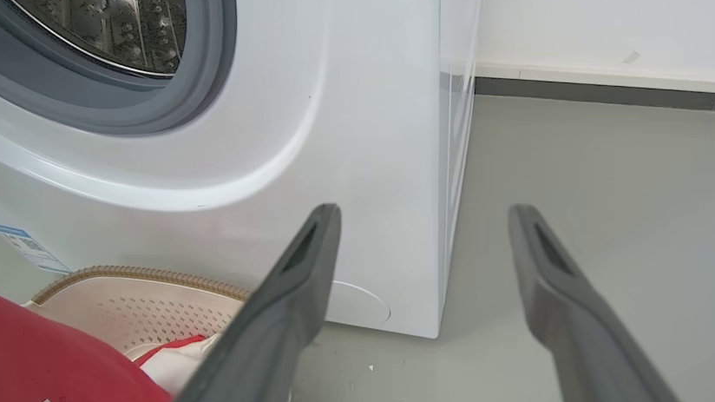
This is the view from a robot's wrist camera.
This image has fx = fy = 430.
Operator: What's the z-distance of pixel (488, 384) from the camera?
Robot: Approx. 515 millimeters.
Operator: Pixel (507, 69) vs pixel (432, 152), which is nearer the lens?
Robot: Pixel (432, 152).
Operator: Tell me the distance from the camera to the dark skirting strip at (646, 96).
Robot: Approx. 797 millimeters.
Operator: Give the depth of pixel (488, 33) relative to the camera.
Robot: Approx. 832 millimeters.
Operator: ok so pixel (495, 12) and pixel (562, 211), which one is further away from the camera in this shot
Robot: Pixel (495, 12).
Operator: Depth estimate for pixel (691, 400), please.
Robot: Approx. 453 millimeters.
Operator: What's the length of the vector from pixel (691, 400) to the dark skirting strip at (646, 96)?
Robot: Approx. 604 millimeters.
